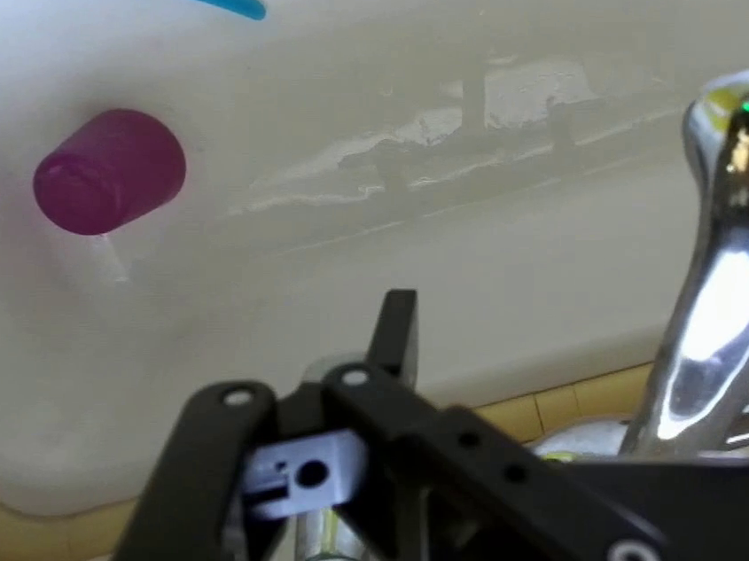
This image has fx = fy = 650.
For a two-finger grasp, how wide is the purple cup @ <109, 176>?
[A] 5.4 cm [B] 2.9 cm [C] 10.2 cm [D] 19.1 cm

[C] 10.2 cm

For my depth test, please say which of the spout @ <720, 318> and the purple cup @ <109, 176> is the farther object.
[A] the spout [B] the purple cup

[B] the purple cup

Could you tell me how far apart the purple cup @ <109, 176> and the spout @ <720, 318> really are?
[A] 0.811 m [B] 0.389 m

[B] 0.389 m

